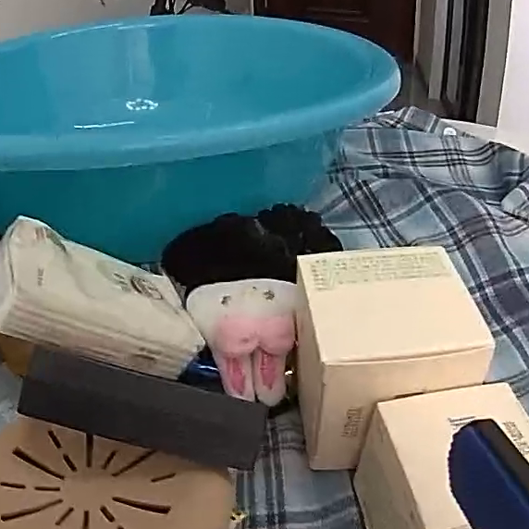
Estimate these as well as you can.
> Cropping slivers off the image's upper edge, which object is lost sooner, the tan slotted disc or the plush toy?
the plush toy
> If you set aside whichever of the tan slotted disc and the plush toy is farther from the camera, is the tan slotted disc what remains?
yes
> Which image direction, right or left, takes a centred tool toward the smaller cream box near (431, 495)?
right
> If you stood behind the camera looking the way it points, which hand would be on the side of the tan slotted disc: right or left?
left
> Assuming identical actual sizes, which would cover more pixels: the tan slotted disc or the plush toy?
the tan slotted disc
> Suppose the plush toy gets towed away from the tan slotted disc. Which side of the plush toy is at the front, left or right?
right
